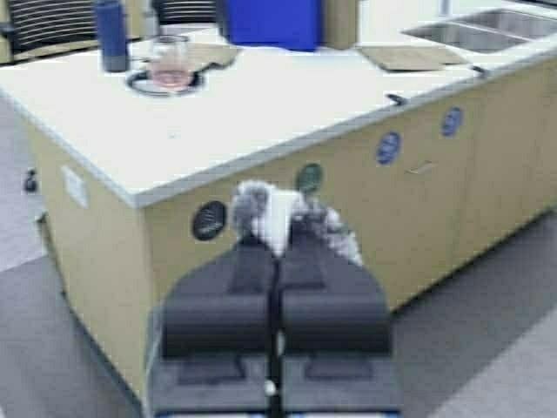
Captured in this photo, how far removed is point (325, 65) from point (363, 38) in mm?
379

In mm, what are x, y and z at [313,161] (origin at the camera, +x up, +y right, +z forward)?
(86, 37, 1331)

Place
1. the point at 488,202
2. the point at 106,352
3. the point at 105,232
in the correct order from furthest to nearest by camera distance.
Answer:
the point at 488,202
the point at 106,352
the point at 105,232

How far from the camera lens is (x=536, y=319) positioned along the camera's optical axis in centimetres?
201.5

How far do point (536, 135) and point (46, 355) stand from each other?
74.89 inches

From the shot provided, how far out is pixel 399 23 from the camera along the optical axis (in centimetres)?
216.6

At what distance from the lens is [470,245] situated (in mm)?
2129

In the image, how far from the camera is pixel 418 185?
1.695m

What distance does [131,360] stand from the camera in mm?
1489

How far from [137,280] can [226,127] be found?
38.8cm

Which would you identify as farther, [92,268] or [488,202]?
[488,202]

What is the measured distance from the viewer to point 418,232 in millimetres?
1812

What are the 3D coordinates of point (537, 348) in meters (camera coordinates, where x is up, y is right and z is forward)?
(-0.513, 0.814, 1.893)

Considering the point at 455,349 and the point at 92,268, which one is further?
the point at 455,349

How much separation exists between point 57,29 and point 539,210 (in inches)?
93.44

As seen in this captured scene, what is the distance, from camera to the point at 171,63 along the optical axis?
109.2cm

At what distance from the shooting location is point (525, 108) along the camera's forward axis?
6.488 ft

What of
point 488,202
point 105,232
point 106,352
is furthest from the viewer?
point 488,202

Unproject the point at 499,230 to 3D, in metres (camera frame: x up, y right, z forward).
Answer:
(-0.132, 0.821, 2.269)

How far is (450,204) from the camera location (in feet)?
6.185

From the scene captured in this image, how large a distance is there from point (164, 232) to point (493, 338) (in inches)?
51.63

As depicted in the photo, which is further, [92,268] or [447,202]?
[447,202]

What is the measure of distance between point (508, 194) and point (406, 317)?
0.645 m
